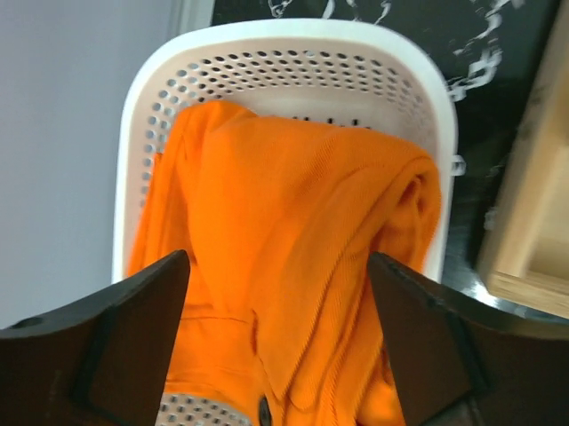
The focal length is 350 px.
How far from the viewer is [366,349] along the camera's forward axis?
176 millimetres

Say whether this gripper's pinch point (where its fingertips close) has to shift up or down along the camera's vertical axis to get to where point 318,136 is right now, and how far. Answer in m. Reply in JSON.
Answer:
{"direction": "up", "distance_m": 0.067}

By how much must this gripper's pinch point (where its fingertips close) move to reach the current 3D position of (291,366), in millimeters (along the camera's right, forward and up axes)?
(5, 34, -61)

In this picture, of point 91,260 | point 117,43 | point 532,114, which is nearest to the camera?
point 532,114

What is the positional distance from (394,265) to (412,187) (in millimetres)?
68

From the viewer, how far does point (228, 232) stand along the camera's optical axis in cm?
27.2

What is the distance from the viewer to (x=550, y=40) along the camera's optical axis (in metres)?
0.236

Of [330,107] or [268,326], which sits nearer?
[268,326]

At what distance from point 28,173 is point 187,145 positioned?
0.153m

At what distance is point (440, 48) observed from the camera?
26.6cm

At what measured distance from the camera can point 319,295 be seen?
6.87 inches

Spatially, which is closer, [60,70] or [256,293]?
[256,293]

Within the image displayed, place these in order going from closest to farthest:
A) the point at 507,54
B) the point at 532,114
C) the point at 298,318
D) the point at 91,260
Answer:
the point at 298,318
the point at 532,114
the point at 507,54
the point at 91,260

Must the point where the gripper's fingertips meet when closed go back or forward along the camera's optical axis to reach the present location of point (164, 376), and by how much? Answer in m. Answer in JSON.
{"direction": "back", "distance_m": 0.029}

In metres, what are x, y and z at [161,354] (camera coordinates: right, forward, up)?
(-0.042, 0.117, -0.047)

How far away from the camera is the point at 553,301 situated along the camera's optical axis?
208 millimetres

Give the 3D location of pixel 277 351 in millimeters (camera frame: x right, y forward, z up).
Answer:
(-4, 190, -75)

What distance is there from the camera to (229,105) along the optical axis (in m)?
0.288

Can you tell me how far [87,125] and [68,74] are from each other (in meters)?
0.049

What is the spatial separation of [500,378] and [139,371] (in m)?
0.090

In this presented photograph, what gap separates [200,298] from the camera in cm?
29.3

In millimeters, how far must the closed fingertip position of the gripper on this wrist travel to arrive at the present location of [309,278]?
36

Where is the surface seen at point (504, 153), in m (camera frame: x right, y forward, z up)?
(0.163, 0.256, 0.047)

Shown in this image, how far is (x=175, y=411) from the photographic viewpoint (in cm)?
32.2

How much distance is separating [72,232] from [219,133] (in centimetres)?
21.8

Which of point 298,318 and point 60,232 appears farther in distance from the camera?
point 60,232

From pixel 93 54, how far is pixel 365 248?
0.321 m
